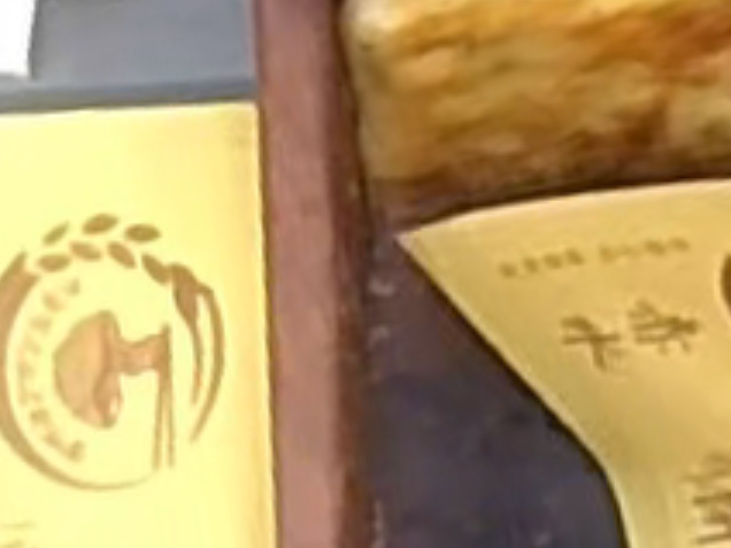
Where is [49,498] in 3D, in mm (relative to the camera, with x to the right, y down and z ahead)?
(-63, 45, 466)

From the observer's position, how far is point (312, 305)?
1.313 feet

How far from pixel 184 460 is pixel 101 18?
0.310ft

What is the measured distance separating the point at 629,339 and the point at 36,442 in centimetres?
12.3

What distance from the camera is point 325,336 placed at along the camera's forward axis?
400mm

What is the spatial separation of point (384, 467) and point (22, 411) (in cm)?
7.4

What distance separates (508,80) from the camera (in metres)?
0.432

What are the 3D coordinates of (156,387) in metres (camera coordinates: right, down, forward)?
(-0.042, 0.023, 0.466)

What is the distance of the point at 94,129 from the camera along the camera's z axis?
1.554 feet

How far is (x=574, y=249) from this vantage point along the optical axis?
41.4 cm

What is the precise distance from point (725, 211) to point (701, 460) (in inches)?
2.78

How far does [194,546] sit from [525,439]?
0.227 ft

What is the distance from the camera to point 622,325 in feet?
1.395

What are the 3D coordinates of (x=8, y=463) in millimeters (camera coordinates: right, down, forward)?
(-72, 38, 468)

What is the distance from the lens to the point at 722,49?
0.425 meters

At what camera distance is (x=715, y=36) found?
0.414m

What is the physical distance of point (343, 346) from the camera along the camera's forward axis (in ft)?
1.322
